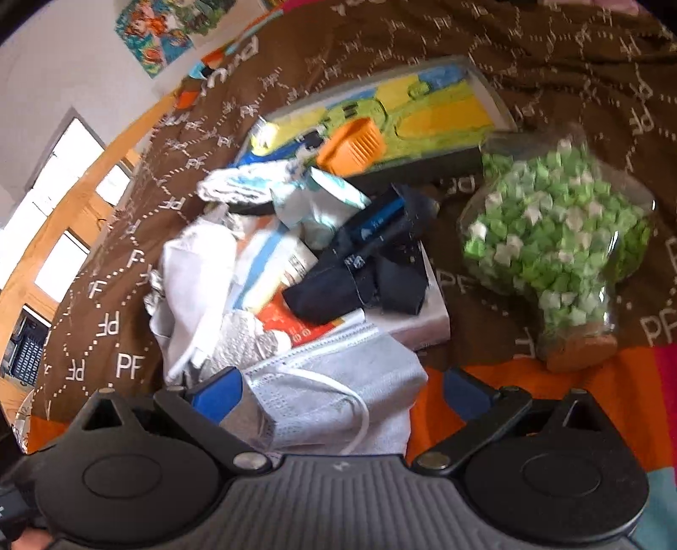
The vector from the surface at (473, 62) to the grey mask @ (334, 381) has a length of 44.1 centimetres.
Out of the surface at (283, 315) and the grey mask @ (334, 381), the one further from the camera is the surface at (283, 315).
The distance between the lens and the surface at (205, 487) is 4.6 centimetres.
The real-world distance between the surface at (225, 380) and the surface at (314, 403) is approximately 5.0 centimetres.
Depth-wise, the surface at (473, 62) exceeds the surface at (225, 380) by 21.2 centimetres.
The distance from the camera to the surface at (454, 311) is 20.7 centimetres.
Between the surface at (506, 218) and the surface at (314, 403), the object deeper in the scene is the surface at (506, 218).
